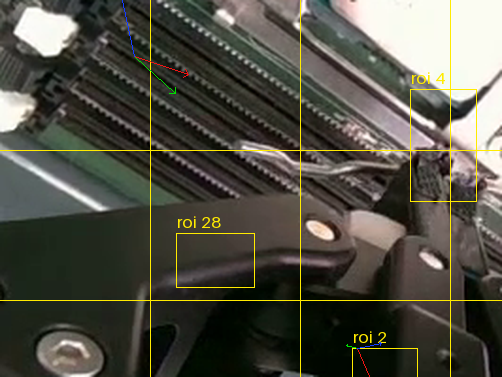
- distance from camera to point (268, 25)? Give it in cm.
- ~16.4 cm
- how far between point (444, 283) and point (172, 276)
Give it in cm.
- ~4.6 cm
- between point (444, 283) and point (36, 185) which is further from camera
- point (36, 185)
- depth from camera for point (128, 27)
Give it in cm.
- ~16.6 cm
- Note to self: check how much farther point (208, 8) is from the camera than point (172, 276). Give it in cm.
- ~7.3 cm
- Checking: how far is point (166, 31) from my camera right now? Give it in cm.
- ~16.6 cm
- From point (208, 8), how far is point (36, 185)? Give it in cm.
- ~5.7 cm
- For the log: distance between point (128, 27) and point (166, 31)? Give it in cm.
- ~0.8 cm
